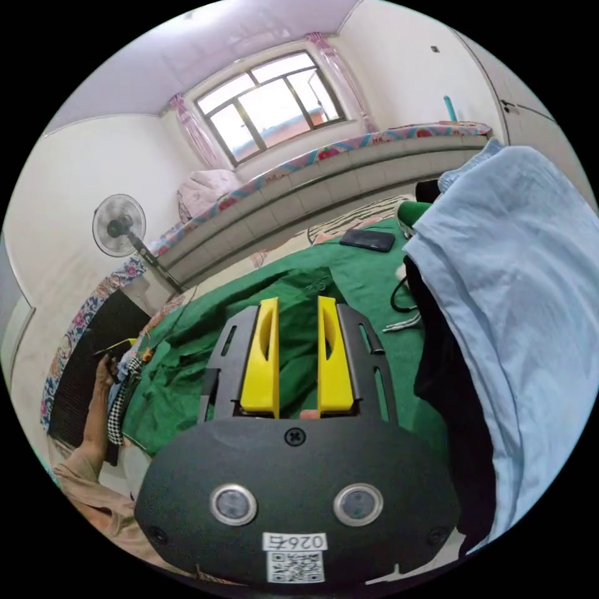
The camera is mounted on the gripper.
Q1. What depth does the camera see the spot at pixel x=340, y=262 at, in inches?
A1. 23 inches

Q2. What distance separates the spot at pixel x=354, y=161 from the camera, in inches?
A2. 41 inches

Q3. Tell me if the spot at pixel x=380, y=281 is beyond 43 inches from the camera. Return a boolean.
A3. false

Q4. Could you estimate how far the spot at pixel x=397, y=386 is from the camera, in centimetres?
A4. 28 centimetres

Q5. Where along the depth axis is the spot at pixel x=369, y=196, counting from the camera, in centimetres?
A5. 122 centimetres

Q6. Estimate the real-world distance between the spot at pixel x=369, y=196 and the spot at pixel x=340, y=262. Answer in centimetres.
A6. 106 centimetres

